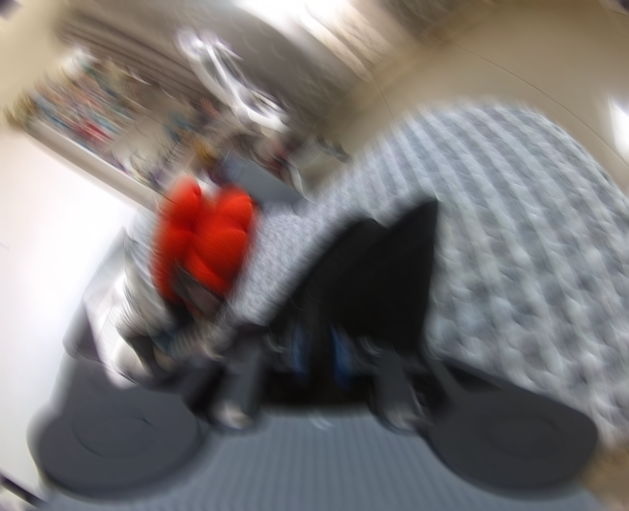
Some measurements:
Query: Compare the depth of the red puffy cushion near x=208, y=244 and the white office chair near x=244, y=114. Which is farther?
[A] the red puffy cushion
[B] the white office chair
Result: [B] the white office chair
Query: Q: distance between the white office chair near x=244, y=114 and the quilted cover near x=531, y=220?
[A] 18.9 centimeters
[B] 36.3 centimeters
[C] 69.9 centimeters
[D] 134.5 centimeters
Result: [D] 134.5 centimeters
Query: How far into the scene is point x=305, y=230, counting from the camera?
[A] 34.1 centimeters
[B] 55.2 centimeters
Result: [B] 55.2 centimeters
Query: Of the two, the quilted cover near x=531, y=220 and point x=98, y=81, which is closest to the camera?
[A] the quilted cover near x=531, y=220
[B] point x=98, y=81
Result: [A] the quilted cover near x=531, y=220
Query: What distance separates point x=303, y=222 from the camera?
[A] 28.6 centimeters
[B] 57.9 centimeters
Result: [B] 57.9 centimeters
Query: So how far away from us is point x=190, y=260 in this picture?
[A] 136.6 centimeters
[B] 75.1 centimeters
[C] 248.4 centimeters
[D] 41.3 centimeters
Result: [B] 75.1 centimeters
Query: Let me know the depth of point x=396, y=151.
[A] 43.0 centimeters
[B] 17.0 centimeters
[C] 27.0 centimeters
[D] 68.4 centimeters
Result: [A] 43.0 centimeters
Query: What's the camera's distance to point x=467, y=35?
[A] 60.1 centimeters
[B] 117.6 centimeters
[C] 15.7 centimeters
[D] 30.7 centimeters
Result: [B] 117.6 centimeters
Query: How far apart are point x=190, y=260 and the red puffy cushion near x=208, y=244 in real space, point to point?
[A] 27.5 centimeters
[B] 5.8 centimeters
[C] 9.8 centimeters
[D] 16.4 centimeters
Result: [C] 9.8 centimeters
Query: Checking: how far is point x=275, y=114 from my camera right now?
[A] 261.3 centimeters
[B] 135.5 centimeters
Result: [B] 135.5 centimeters
